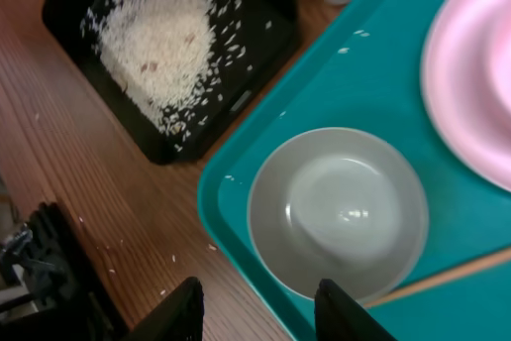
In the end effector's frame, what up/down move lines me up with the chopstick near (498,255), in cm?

down by 6.9

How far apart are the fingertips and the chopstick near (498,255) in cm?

21.0

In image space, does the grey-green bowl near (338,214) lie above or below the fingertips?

above

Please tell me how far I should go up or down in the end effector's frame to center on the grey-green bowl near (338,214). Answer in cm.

down by 6.5

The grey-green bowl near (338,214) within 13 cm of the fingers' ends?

no

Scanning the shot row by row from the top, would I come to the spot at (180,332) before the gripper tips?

no

